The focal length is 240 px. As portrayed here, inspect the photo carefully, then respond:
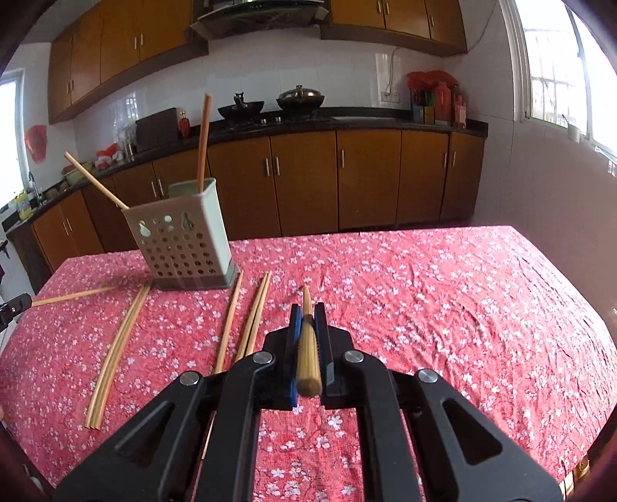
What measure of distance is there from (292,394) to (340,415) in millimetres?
147

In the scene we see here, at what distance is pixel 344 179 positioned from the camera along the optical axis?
1.355 m

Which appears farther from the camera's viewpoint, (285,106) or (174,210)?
(285,106)

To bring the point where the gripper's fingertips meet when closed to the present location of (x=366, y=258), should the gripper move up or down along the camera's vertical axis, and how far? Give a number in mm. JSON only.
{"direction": "up", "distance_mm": 25}

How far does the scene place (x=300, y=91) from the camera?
120.3 cm

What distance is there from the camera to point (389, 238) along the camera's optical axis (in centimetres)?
40.1

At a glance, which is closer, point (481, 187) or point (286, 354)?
point (286, 354)

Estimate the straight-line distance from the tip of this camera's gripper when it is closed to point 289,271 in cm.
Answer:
21.2

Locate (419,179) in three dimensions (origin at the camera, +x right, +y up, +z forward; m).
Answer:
(0.725, 0.465, 1.383)

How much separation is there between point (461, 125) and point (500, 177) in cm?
45.2

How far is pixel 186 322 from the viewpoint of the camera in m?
0.261

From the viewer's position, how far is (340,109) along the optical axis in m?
1.580

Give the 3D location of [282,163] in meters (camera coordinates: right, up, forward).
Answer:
(-0.141, 0.487, 1.273)

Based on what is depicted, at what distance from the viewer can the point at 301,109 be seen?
1293 mm

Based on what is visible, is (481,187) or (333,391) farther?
(481,187)

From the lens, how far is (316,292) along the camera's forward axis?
0.301m

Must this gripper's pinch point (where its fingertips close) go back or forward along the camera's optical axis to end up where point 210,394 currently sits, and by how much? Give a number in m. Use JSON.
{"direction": "back", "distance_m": 0.070}

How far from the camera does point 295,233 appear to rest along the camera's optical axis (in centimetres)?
153.3

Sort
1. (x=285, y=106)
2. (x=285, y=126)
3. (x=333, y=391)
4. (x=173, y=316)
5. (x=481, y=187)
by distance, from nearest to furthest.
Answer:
(x=333, y=391) → (x=173, y=316) → (x=285, y=126) → (x=285, y=106) → (x=481, y=187)

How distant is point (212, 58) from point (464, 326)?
2064 mm

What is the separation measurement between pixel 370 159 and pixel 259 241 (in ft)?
3.686

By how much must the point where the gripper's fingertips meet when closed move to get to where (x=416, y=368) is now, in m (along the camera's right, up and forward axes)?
(0.105, -0.078, 0.066)

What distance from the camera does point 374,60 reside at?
1364mm

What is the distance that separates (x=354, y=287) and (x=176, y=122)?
1875 mm

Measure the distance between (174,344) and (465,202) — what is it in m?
1.910

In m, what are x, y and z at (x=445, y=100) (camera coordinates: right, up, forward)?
(0.979, 1.067, 1.227)

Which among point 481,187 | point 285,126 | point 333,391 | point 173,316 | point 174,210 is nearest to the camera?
point 333,391
